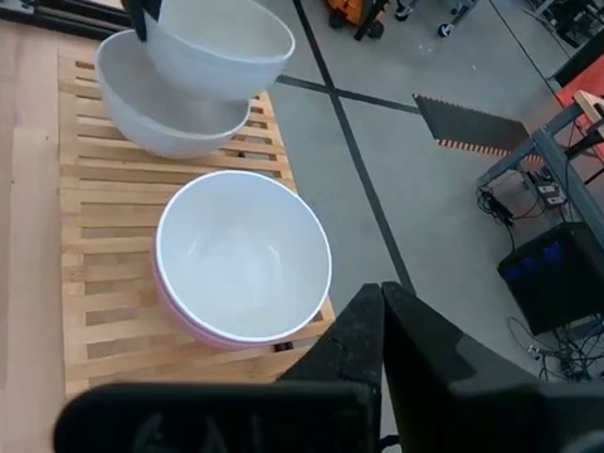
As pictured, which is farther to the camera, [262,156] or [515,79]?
[515,79]

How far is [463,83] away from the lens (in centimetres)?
343.1

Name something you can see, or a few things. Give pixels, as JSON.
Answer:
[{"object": "held bowl", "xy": [213, 45]}, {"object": "pink bowl", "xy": [229, 330]}]

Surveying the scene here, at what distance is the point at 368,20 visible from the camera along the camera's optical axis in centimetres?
287.0

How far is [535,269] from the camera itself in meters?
2.140

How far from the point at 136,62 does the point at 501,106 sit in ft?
12.567

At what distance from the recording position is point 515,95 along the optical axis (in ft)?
12.719

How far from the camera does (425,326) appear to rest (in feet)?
0.246

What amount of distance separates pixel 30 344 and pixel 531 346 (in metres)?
2.320

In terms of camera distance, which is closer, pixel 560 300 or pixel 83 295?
pixel 83 295

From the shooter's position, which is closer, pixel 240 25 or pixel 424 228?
pixel 240 25

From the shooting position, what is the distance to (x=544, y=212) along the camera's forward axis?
2.537 m

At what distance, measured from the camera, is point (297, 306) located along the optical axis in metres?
0.353

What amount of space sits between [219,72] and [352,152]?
1952 millimetres

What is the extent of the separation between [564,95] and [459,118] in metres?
2.322

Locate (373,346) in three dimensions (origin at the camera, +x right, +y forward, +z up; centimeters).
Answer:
(1.2, 6.8, -2.0)

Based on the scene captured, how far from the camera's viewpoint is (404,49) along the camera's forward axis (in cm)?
324.6

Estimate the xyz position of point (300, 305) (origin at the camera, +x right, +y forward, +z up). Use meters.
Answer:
(-0.001, 0.353, -0.068)
